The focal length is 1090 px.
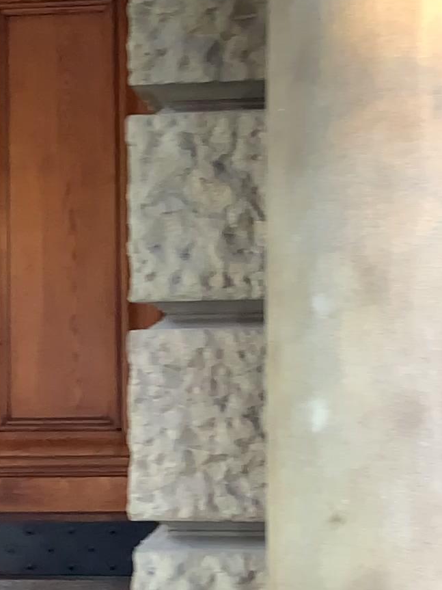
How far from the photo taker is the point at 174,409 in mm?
2516

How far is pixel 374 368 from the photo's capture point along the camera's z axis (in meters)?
1.82

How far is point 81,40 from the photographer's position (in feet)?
14.1

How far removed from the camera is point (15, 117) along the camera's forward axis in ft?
14.2

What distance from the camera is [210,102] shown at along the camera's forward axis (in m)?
2.56

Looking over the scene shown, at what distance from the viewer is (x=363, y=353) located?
5.99 feet

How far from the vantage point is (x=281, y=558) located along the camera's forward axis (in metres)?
1.88

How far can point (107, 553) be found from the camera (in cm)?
414

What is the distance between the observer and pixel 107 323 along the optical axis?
4.23 meters
